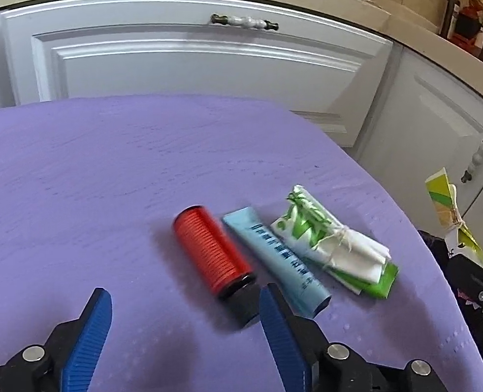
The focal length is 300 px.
Operator: How far away does the red bottle @ (214,257) sit from the point where this was shot? I need it in meters. Leave out the unit.
Robot: 0.15
Operator: Quick one: depth of the surface at (91,190)? I need it in meters. Leave out the unit.
Robot: 0.19
Operator: Check if the surface at (286,269) is closer to camera than the surface at (266,79). Return a boolean.
Robot: true
Operator: I'd like to know which is nearer the camera: the surface at (344,100) or the surface at (86,185).
Robot: surface at (86,185)
Operator: Quick one: depth of the surface at (319,386)? I need it in meters. Leave out the unit.
Robot: 0.07
